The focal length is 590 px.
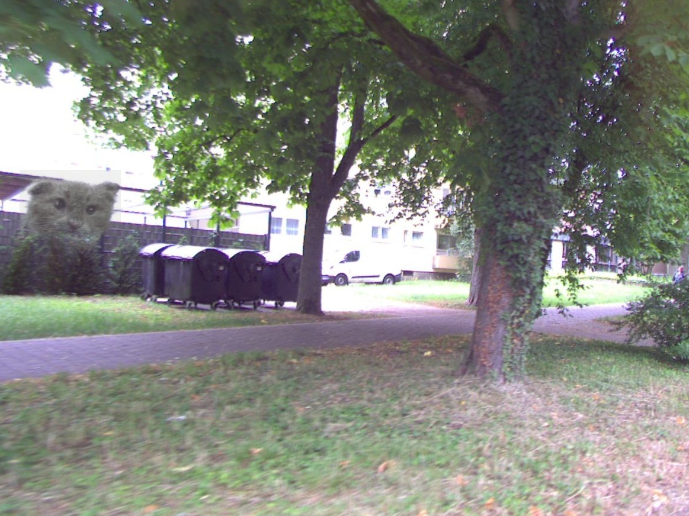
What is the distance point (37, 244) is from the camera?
50.8ft

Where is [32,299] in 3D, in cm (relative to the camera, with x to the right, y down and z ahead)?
(-699, 90, 1383)

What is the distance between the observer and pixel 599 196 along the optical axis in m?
7.16

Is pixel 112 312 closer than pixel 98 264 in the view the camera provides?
Yes

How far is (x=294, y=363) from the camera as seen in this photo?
7076mm

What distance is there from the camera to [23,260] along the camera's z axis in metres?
14.9

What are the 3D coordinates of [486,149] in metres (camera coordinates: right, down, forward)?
(1.33, -0.97, 5.43)

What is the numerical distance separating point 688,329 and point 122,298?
41.6 ft

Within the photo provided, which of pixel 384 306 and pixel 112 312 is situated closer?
pixel 112 312

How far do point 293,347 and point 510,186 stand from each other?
161 inches

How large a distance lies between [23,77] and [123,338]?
658 centimetres

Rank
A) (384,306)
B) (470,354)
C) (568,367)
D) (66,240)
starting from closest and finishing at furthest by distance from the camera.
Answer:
(470,354)
(568,367)
(66,240)
(384,306)

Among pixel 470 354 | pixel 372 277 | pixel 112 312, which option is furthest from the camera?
pixel 372 277

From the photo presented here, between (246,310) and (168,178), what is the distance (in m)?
3.46

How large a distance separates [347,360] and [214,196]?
7968mm

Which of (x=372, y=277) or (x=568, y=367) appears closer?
(x=568, y=367)

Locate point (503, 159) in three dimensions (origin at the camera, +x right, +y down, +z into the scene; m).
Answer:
(1.48, -0.88, 5.37)

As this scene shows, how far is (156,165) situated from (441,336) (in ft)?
24.2

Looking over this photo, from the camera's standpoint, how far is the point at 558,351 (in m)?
8.93

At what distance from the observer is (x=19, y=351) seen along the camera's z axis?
744cm

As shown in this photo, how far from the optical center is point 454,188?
6.34 meters

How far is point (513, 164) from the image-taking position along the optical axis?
533cm

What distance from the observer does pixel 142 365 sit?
21.6 ft
